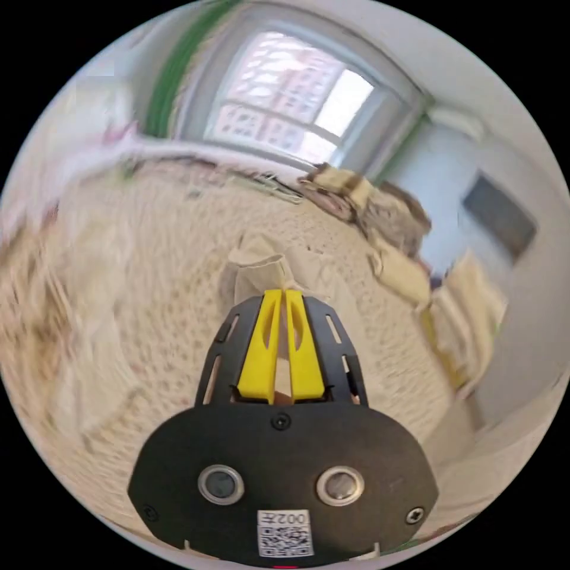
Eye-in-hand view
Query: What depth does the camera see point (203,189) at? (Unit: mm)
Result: 503 mm
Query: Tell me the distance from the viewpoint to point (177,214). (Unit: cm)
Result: 37.7 cm
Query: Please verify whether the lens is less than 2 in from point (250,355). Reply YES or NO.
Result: NO
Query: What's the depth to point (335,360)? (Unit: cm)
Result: 7.2 cm
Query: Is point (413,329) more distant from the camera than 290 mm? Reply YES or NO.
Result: YES
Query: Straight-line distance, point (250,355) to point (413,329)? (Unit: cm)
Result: 54.6 cm
